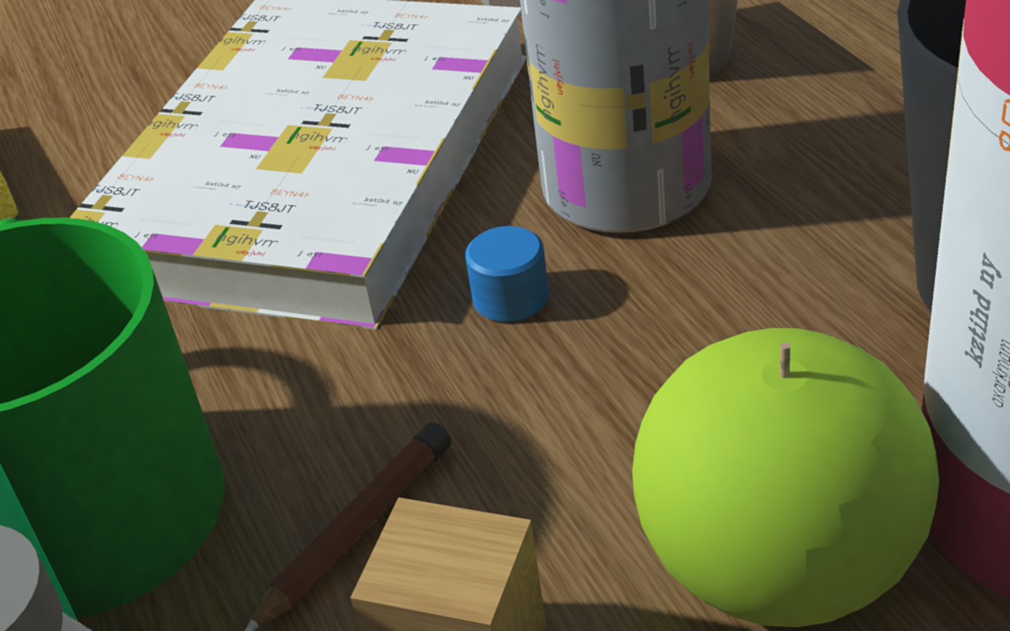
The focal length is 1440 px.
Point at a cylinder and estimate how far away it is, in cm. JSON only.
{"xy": [507, 274], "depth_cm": 49.6}
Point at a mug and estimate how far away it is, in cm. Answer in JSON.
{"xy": [107, 425], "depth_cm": 39.6}
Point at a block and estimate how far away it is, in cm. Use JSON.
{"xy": [450, 573], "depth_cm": 37.0}
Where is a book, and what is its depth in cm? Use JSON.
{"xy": [312, 154], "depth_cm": 56.1}
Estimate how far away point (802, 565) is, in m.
0.357
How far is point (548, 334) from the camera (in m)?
0.504
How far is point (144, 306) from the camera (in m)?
0.403
